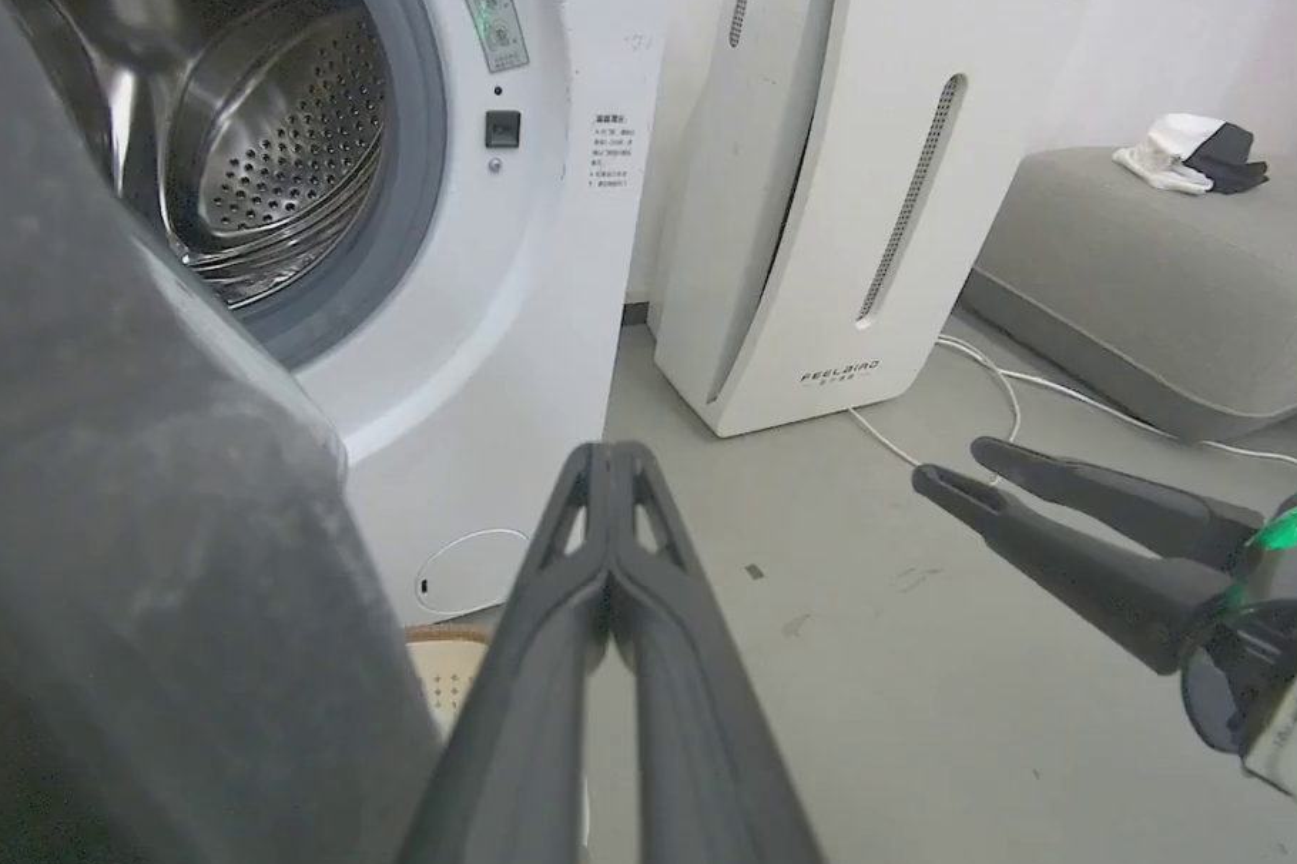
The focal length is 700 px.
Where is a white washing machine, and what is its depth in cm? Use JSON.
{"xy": [319, 47], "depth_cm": 64.4}
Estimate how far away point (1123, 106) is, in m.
1.420
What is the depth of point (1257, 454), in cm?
111.9
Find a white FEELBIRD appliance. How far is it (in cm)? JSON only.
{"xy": [895, 29], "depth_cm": 66.0}
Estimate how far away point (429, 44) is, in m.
0.377
